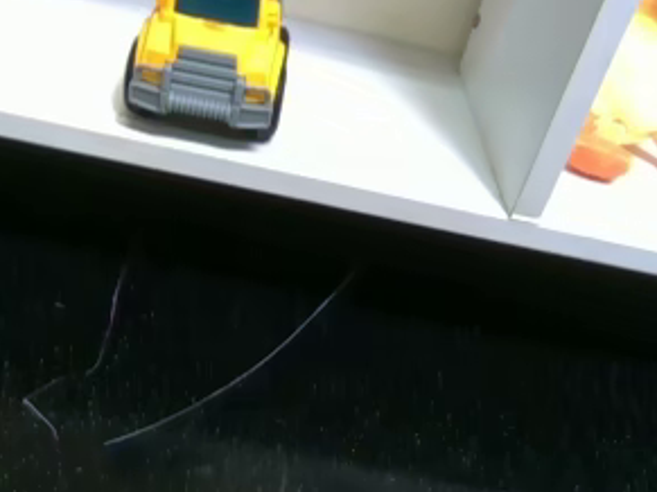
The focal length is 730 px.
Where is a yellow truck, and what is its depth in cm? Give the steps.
Location: (213, 46)
Edge pixels: (154, 10), (287, 39)
Apparent size = √((287 − 154)² + (39 − 10)²) = 136 px
True size ≈ 5.2 cm
Depth = focal length × true size ÷ apparent size = 730 × 5.2 ÷ 136 = 27.9 cm
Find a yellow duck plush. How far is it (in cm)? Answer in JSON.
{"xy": [644, 107], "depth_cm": 35.0}
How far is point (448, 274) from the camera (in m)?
0.42
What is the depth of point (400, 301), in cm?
39.1
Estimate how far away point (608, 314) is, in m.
0.42
